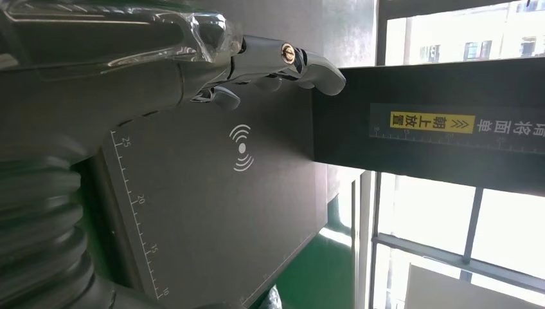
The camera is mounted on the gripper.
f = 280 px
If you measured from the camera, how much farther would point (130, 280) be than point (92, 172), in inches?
Approximately 1.1 inches.
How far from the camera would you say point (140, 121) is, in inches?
That's 7.3 inches.
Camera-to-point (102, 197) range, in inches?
Close to 7.0 inches.
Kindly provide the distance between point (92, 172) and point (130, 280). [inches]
It comes to 3.4 inches.
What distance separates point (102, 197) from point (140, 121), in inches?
My estimate is 2.1 inches.
